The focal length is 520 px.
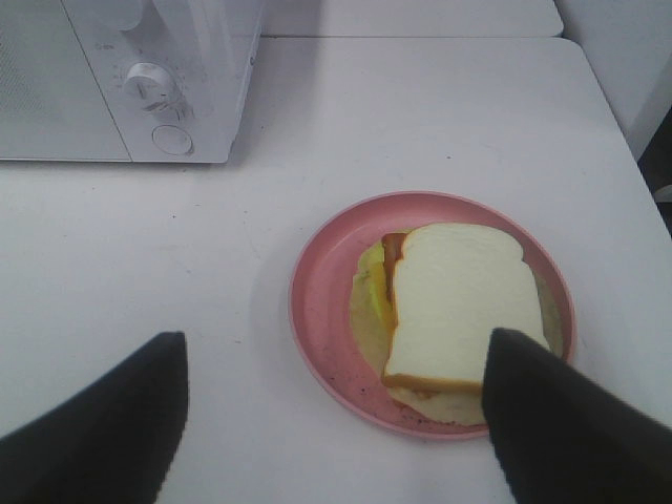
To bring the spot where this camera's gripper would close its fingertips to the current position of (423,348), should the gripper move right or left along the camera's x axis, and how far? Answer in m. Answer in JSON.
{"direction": "right", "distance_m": 0.057}

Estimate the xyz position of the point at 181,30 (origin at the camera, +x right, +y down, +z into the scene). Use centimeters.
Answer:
(-11.5, -15.0, 39.3)

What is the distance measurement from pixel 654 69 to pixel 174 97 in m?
0.44

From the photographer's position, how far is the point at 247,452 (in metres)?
0.36

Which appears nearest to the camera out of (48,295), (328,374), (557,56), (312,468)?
(312,468)

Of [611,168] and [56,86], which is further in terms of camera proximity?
[611,168]

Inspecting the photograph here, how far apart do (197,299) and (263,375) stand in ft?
0.29

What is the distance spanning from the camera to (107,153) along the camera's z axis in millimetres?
499

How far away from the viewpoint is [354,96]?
0.59 metres

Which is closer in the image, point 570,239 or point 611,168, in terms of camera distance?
point 570,239

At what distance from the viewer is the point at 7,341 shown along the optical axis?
41.0 centimetres

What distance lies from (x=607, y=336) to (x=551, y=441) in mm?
362

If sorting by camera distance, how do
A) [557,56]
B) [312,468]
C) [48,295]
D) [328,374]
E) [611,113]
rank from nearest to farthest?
1. [312,468]
2. [328,374]
3. [48,295]
4. [611,113]
5. [557,56]

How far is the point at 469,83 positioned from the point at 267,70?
0.772 feet

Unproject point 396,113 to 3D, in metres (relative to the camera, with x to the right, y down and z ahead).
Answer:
(0.065, -0.129, 0.570)

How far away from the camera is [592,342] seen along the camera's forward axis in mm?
402

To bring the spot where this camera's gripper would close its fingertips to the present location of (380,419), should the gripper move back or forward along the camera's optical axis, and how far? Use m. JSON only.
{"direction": "forward", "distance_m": 0.226}

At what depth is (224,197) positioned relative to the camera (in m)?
0.50

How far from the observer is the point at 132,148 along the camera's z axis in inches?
19.32

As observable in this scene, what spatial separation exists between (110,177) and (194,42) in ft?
0.61

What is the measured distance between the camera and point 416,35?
663mm

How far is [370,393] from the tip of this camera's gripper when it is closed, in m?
0.27

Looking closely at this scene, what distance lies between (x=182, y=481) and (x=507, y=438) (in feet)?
0.98

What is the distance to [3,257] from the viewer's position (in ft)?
1.50

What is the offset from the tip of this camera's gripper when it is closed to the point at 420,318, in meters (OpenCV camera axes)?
(0.057, 0.027, 0.236)

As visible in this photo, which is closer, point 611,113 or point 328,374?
point 328,374

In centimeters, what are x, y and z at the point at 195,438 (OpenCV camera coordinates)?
(-9.6, 14.1, 36.3)
